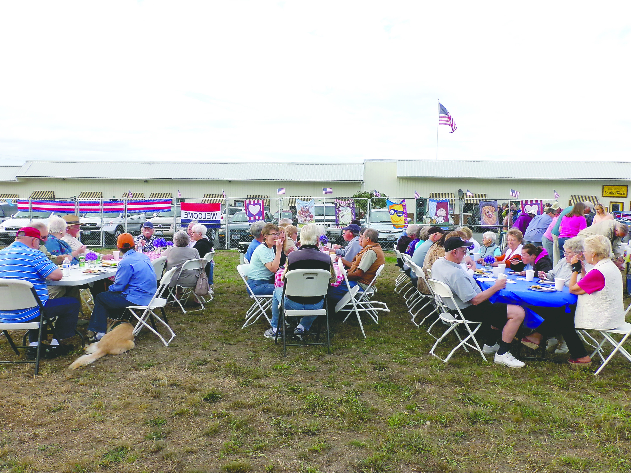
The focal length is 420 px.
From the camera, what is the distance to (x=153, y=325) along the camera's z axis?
5.31m

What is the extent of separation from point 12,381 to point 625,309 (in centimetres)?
834

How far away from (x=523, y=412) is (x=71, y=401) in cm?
379

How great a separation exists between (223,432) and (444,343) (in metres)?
3.09

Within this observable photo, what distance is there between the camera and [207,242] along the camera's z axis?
729cm

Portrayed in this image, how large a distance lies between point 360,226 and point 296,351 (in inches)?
329

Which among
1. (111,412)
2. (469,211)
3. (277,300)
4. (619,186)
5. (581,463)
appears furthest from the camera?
(619,186)

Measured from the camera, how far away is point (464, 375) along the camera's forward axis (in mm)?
4172

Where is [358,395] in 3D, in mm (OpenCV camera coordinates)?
(382, 1430, 3787)

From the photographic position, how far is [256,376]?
4188 mm

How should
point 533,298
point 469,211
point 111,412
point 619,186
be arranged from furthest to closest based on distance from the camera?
point 619,186, point 469,211, point 533,298, point 111,412

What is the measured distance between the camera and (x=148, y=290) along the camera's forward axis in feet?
16.9

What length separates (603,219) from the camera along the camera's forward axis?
313 inches

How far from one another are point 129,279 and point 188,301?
2264 millimetres

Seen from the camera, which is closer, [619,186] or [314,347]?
[314,347]

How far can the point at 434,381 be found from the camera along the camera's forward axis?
4.05 metres

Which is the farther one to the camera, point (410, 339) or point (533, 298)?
point (410, 339)

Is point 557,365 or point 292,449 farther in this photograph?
point 557,365

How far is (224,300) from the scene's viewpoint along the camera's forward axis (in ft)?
24.2

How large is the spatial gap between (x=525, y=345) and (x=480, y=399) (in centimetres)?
179

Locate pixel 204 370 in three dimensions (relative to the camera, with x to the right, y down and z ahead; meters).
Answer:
(-1.14, 1.37, 4.32)

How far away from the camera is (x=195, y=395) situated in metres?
3.74

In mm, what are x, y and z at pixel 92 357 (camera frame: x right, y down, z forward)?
(-2347, 1274, 4430)
